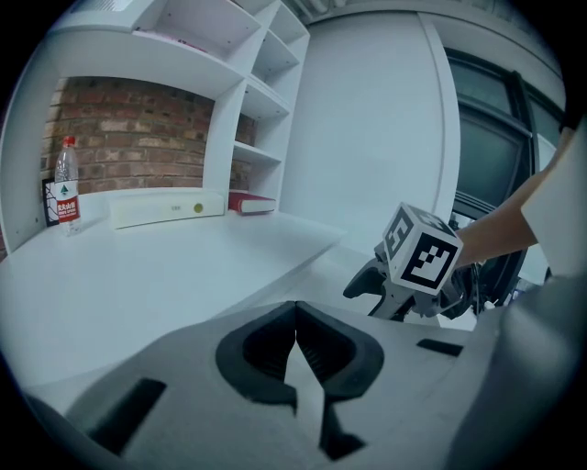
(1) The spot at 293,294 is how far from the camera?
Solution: 32.2 centimeters
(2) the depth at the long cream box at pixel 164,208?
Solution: 28.0 centimeters
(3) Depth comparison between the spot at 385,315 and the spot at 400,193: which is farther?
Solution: the spot at 400,193
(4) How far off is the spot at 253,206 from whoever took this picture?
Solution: 49.4 centimeters
